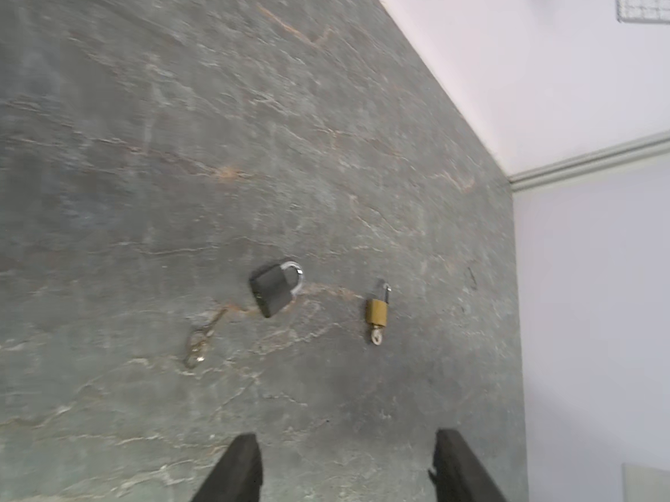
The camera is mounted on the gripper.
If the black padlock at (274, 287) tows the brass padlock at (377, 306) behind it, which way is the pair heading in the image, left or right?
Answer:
Left
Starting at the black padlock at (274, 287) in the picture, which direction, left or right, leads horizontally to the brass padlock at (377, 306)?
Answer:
Right
